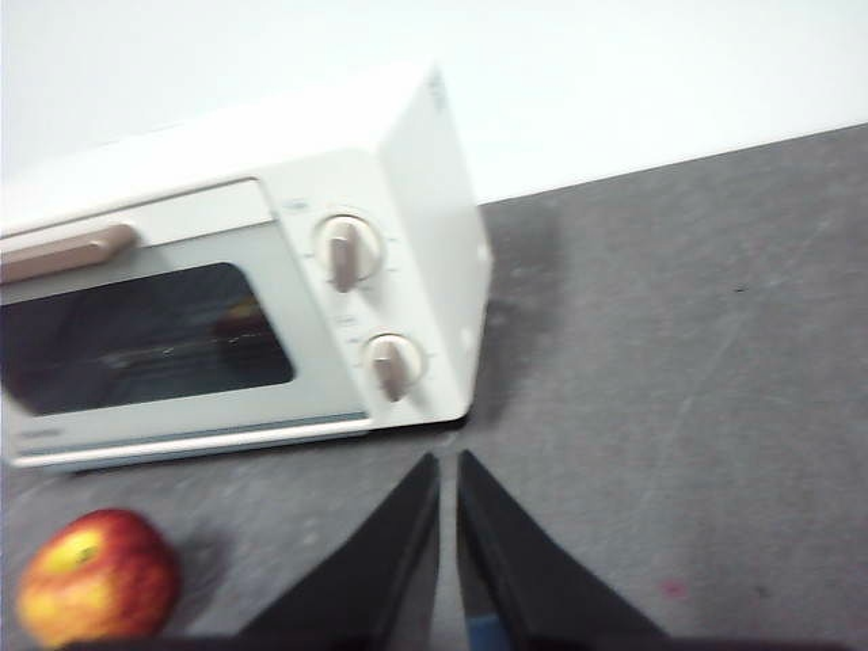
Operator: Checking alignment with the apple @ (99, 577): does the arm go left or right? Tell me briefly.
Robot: Going by the photo, left.
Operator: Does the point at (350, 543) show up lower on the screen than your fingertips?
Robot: Yep.
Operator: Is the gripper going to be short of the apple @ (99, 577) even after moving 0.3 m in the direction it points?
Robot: Nope.
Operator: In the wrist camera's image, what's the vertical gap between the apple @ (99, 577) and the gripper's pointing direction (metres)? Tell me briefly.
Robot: Should be 0.16 m down.
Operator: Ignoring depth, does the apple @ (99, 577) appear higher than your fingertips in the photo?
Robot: Nope.
